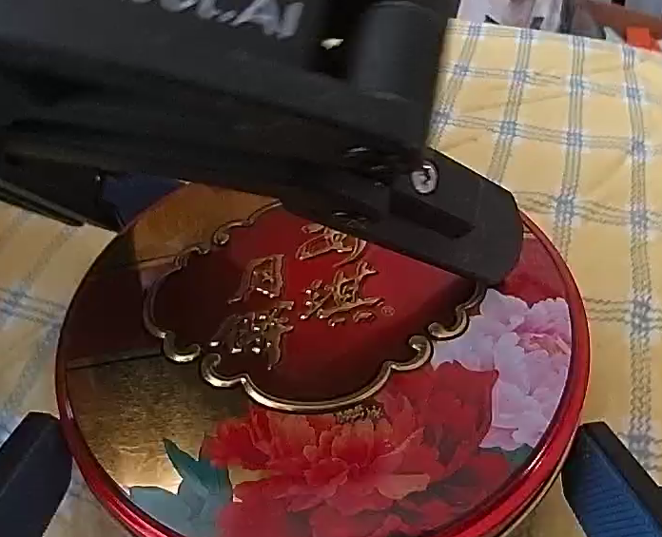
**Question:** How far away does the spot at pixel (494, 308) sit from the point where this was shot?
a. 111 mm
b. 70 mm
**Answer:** a

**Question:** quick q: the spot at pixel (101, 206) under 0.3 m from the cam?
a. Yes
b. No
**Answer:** a

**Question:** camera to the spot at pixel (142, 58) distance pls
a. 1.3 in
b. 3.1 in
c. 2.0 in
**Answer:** c

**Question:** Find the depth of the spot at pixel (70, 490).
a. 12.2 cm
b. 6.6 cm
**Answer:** a

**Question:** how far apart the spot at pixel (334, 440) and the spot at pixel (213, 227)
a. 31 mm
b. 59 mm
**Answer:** b

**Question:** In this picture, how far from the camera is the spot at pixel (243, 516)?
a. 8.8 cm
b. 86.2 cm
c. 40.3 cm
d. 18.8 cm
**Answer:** a

